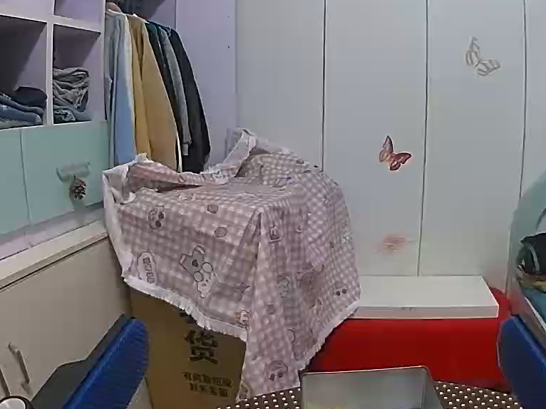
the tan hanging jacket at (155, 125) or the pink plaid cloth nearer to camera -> the pink plaid cloth
